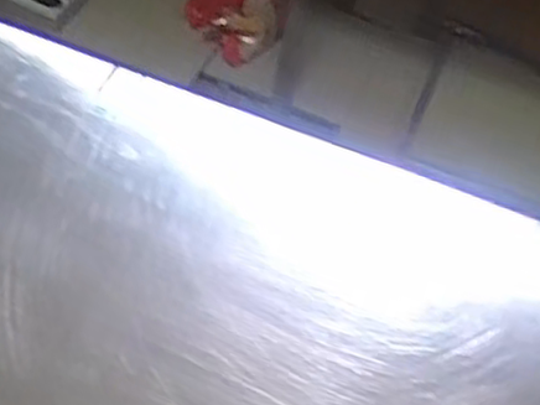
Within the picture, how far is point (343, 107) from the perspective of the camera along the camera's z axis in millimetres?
1886

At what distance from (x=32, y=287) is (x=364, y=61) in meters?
1.37

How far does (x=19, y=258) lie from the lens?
1.932ft

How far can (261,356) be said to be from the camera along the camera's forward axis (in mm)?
562

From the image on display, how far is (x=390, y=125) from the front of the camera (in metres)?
1.84

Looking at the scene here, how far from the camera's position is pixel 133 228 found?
0.62 m

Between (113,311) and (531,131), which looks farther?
(531,131)

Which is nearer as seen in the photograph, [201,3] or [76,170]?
[76,170]

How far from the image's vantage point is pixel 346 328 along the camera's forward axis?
1.918 ft

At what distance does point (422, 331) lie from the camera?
0.59m

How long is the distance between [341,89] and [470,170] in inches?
13.93

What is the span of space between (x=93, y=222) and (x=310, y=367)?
198mm

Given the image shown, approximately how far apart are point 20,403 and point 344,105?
1454 millimetres

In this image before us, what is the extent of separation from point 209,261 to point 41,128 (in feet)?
0.62

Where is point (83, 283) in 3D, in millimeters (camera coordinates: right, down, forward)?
(-134, 58, 581)

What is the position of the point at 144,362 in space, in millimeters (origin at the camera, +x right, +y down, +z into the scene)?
(-85, 108, 547)

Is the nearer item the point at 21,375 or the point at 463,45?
the point at 21,375

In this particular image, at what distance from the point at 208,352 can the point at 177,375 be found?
2.9 centimetres

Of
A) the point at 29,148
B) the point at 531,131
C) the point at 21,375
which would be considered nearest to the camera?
the point at 21,375

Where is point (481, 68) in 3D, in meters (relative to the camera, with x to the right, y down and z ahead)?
(0.453, -0.287, 1.803)

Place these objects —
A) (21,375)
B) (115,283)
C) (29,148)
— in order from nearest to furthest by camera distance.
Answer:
(21,375), (115,283), (29,148)

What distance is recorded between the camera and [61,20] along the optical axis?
5.802ft

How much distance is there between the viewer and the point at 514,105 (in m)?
1.68
